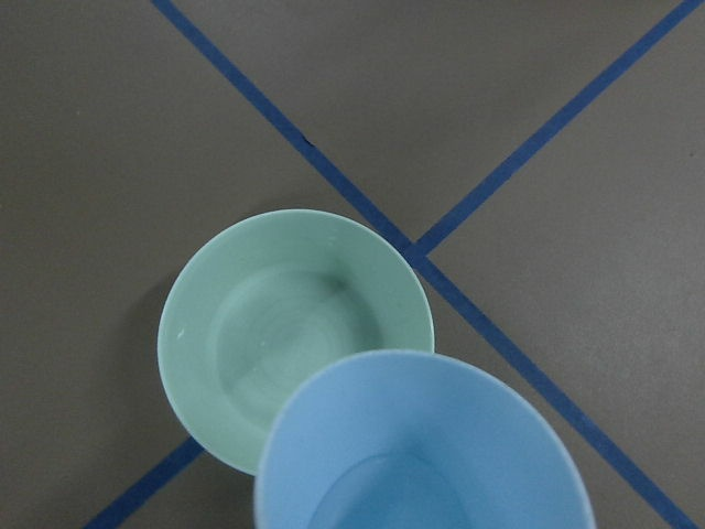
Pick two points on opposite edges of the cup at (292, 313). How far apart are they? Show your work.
Physical size ≈ 12.0 cm
Edges: (168, 399), (391, 247)
Size in the image = √((391 - 168)² + (399 - 247)²) = 270 px
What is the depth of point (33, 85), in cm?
31.2
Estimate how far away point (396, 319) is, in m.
0.25
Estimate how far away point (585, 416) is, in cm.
26.4
